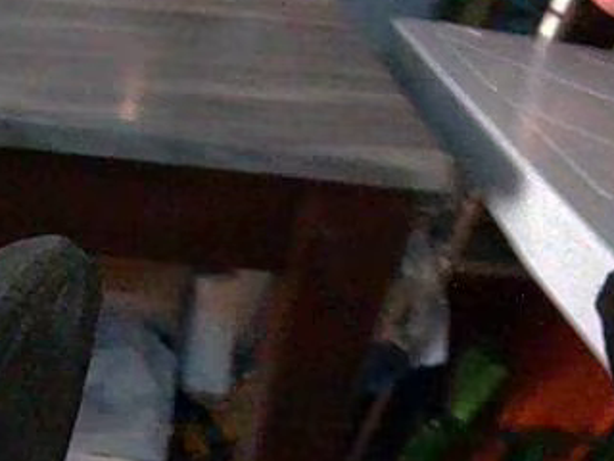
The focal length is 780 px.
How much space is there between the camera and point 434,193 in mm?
427

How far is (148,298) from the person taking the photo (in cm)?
95.4

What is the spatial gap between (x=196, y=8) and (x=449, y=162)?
258 mm

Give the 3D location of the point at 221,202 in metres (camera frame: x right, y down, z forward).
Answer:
(-0.046, -0.015, 0.414)

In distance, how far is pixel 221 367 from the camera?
92.2cm

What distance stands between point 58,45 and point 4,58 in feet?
0.138

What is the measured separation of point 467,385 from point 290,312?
514 mm

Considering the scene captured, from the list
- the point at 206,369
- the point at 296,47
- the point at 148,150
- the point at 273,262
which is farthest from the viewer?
the point at 206,369

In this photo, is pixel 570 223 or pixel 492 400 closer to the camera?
pixel 570 223

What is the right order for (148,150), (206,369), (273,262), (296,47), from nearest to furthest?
(148,150) → (273,262) → (296,47) → (206,369)

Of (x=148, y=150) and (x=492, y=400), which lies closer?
(x=148, y=150)

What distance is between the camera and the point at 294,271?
45.9 cm

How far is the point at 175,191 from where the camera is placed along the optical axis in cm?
40.5

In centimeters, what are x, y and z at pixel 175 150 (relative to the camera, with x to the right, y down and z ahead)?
(-6.6, -4.0, 38.8)

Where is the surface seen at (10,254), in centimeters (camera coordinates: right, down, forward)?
(-3.5, 0.3, 9.0)

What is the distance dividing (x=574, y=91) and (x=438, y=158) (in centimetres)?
23.4

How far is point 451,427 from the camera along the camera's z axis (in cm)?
94.7

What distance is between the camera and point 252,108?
42.7cm

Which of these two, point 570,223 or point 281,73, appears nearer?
point 570,223

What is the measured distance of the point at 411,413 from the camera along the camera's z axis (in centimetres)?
98.4

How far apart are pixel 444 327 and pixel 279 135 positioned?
0.449m

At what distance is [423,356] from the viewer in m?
0.783

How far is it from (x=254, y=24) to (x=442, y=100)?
0.491 ft
